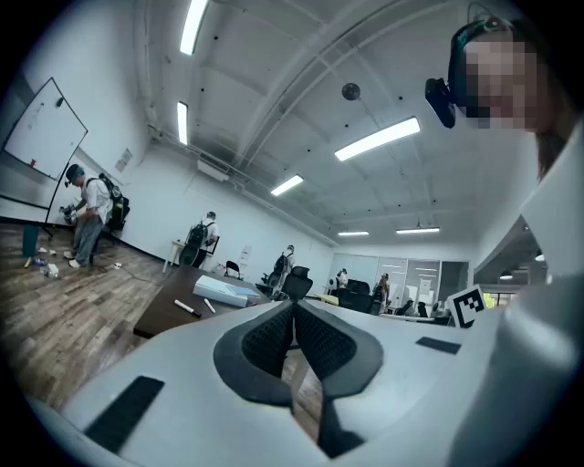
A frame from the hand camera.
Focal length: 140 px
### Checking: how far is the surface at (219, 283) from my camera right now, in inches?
34.0

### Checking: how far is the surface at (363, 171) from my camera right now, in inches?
119.8

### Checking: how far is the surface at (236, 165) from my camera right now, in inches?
138.6

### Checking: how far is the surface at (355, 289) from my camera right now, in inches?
66.1

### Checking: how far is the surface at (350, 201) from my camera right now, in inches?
174.5

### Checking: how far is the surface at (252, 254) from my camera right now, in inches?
169.2

